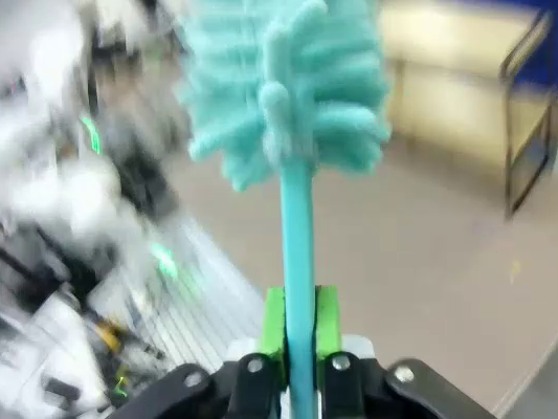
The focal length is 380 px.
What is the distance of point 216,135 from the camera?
0.125 metres

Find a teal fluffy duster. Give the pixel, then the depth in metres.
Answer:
[281, 54], 0.102 metres

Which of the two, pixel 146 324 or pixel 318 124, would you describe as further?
pixel 146 324

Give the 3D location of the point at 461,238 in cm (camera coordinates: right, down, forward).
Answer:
(34.1, 5.4, 65.3)

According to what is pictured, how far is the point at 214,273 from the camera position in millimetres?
1059

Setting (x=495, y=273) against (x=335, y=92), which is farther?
(x=495, y=273)

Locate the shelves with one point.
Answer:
(453, 66)

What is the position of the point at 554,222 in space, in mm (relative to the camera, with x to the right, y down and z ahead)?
(512, 25, 576)

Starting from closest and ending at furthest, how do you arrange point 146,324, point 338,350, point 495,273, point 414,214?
1. point 338,350
2. point 495,273
3. point 414,214
4. point 146,324

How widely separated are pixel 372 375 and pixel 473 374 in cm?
53.8

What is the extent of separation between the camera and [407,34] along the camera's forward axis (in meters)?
0.538

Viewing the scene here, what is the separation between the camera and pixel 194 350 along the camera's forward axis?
36.32 inches

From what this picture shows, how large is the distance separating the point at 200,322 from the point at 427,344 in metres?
0.612

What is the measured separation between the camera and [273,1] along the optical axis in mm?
107

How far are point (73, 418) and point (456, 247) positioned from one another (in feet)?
3.347

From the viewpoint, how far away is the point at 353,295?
0.685 metres

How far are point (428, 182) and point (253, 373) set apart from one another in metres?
0.751

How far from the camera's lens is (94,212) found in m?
0.899

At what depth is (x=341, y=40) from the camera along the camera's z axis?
107mm
